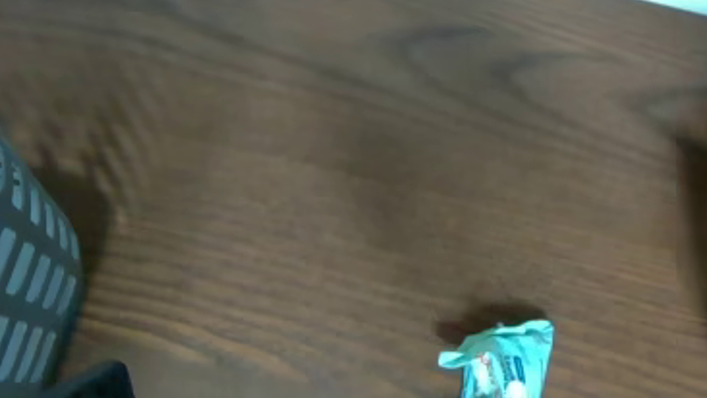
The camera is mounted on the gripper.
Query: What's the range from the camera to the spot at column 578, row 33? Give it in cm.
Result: I'd say 49.2 centimetres.
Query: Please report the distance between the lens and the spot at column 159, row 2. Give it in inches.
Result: The spot at column 159, row 2 sits about 19.6 inches away.
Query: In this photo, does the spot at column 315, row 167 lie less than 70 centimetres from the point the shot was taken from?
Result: Yes
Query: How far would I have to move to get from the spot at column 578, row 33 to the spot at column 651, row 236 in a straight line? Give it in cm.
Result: I get 17.6 centimetres.
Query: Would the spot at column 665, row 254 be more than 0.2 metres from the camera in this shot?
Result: Yes
